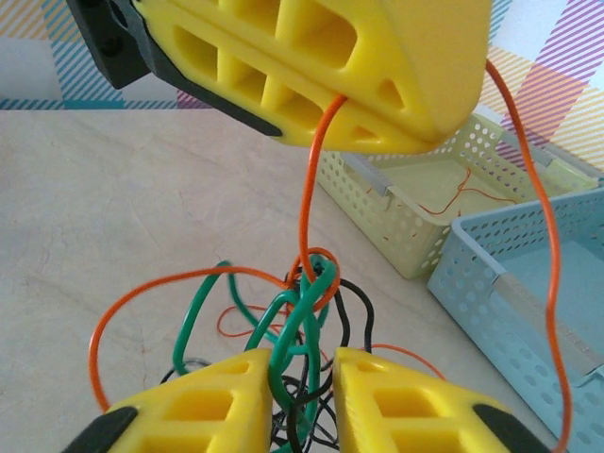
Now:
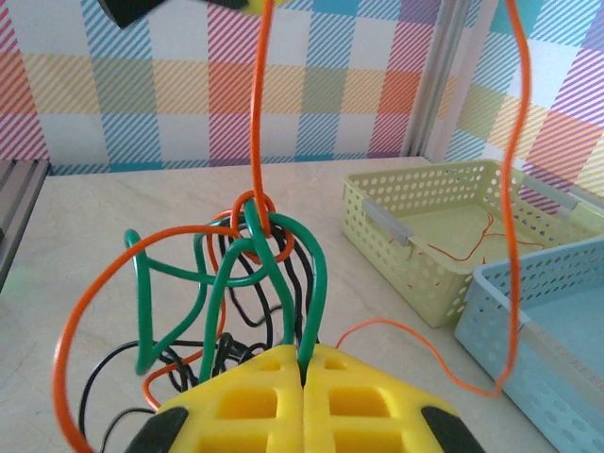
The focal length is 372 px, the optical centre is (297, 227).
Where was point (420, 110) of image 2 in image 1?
hidden
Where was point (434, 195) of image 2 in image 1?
hidden
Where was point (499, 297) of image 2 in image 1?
[476, 248]
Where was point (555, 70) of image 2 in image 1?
[544, 19]
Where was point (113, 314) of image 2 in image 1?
[71, 262]
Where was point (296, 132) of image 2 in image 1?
hidden
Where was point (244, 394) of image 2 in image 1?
on the gripper
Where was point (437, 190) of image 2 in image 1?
hidden
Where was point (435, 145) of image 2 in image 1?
hidden
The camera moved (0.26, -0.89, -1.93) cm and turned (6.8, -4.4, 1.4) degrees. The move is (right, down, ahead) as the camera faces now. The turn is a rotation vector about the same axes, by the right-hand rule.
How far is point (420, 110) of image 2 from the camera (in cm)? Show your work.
In image 1: hidden, so can't triangulate
Depth ≈ 80.5 cm
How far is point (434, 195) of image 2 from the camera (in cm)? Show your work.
In image 1: hidden, so can't triangulate
Depth ≈ 56.6 cm
